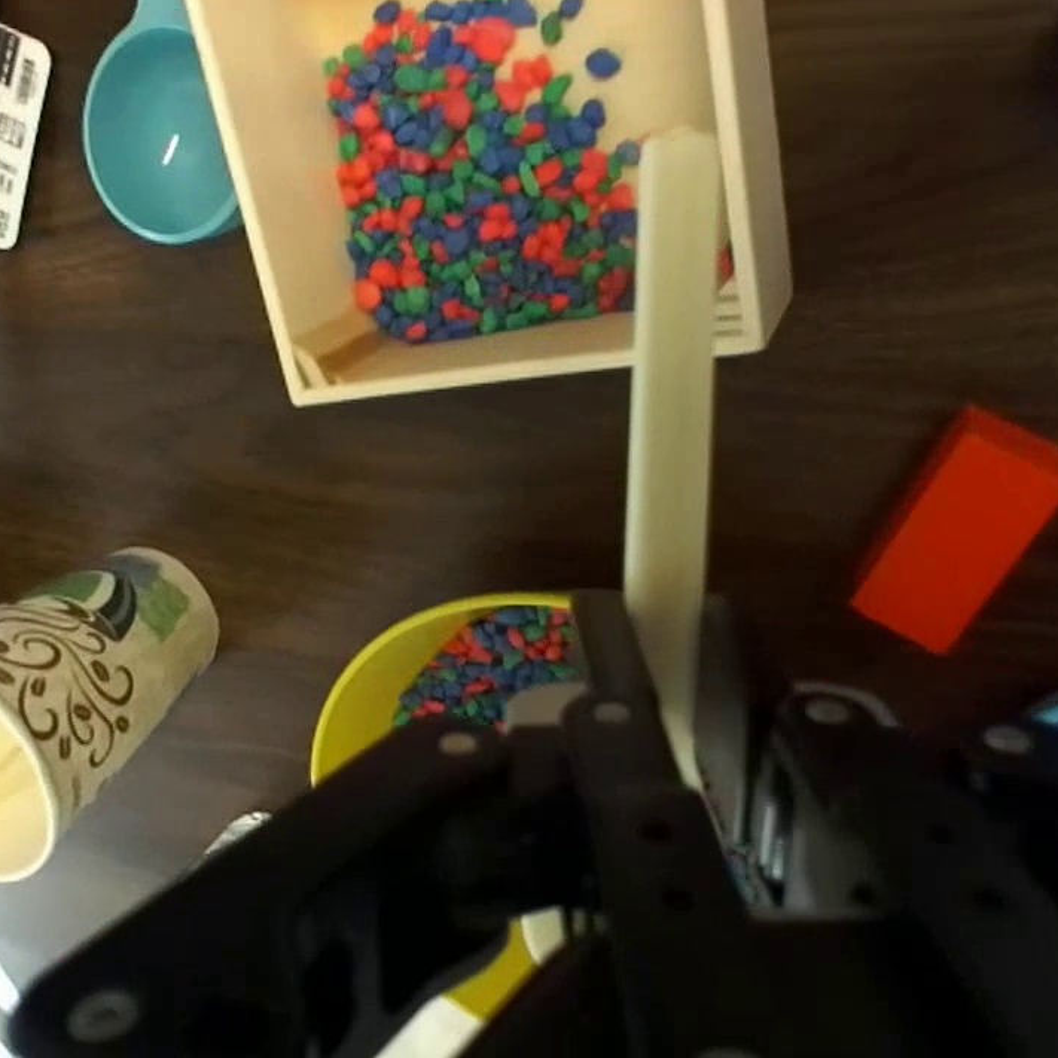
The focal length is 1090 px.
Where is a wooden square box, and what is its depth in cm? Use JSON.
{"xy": [750, 182], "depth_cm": 25.2}
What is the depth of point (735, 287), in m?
0.254
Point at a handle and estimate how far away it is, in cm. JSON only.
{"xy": [668, 435], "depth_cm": 15.4}
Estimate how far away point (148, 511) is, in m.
0.429
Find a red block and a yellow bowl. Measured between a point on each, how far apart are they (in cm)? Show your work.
Red block: at (966, 529), depth ≈ 28.6 cm
Yellow bowl: at (363, 686), depth ≈ 34.5 cm
Difference across the image ≈ 17.1 cm
Depth difference = 34.5 - 28.6 = 5.9 cm
Straight-line distance = √(difference across the image² + depth difference²) = √(17.1² + 5.9²) = 18.1 cm
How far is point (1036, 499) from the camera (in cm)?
27.6
